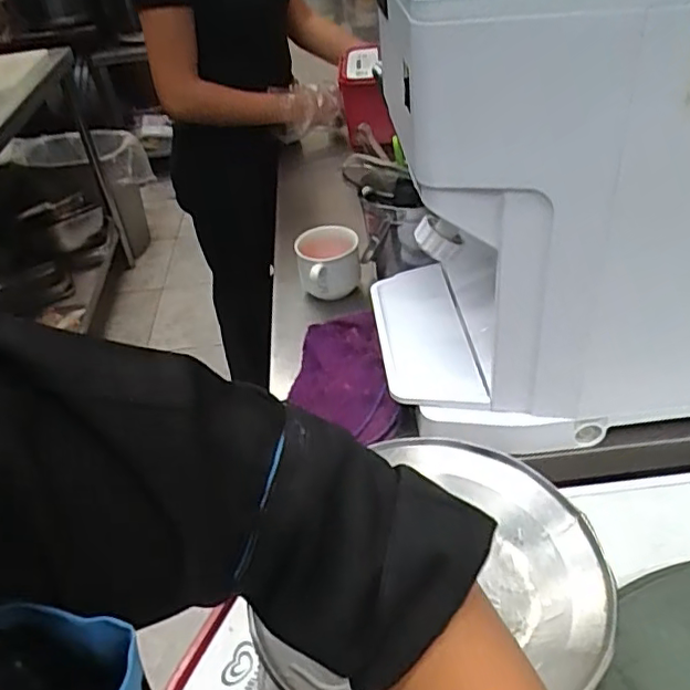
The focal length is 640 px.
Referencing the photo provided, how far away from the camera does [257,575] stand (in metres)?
0.251

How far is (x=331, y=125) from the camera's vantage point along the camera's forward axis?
3.981ft

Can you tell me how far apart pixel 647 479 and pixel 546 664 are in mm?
322

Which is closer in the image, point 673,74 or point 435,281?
point 673,74

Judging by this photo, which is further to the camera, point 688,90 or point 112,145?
point 112,145

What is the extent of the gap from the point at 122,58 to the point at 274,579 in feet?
8.391

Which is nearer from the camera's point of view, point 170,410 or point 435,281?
point 170,410

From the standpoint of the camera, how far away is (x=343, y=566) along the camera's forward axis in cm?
25.2

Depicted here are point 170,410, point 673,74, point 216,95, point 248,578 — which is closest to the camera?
point 170,410

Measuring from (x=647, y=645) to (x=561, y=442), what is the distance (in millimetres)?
200

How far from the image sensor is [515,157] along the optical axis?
44.9cm

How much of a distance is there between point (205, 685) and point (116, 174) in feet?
6.990

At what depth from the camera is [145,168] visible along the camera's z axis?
2.504m

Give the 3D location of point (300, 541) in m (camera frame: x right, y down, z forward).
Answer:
(-0.018, 0.077, 0.251)

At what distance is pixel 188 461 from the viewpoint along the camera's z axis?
0.733ft

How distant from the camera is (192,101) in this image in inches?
44.87

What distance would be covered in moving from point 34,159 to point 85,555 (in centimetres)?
238.9

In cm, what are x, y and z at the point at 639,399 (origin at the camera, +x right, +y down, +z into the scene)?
(26.4, 4.9, 57.3)

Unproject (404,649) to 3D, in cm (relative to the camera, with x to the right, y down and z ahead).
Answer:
(2.3, 11.7, 24.6)

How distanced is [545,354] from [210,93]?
79.7 cm

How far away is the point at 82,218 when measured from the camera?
206.0cm

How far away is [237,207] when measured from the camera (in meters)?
1.314

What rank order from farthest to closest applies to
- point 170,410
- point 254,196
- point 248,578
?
point 254,196
point 248,578
point 170,410
